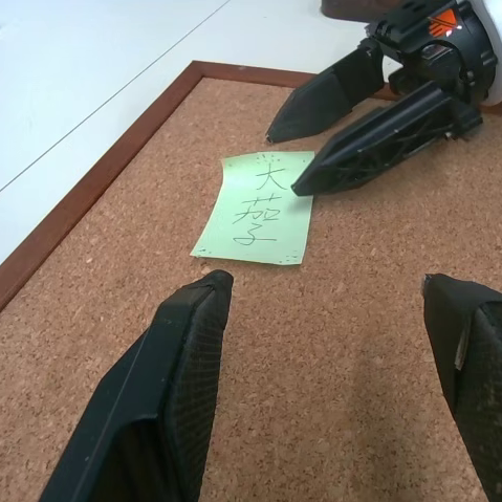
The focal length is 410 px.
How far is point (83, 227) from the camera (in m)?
0.207
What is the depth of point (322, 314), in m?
0.167
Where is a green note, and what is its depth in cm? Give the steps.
Pixel: (259, 222)
Endpoints: (217, 200), (310, 210)
Span in pixels = √((310 − 217)² + (210 − 200)²) = 94 px
Real span ≈ 4.8 cm
Distance = focal length × real span / span in pixels = 410 × 4.8 / 94 = 20.9 cm
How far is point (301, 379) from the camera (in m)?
0.150
